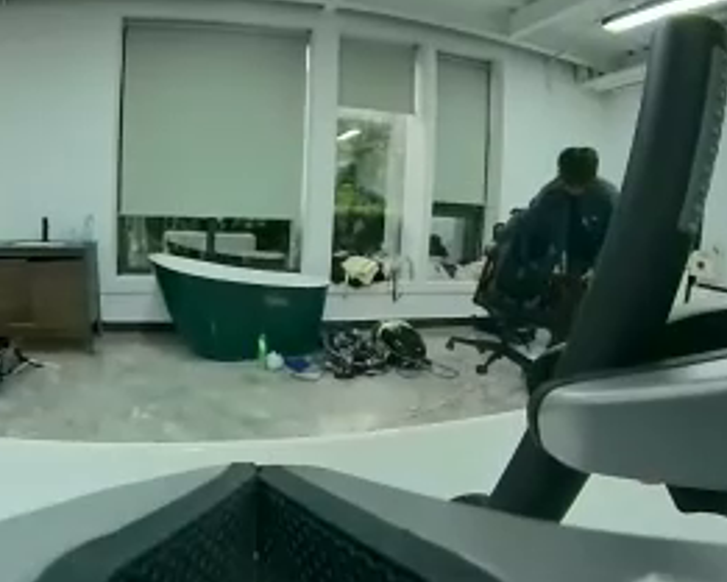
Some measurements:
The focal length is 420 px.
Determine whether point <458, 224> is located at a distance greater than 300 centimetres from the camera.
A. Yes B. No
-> A
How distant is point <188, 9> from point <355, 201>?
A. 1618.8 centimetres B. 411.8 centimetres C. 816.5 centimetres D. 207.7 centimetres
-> D
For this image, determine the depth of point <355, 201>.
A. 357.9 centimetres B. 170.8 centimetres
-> A
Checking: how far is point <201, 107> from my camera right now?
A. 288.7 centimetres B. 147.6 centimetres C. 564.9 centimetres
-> A
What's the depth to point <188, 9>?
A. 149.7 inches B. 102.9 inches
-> B
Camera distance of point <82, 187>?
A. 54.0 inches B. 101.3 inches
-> B
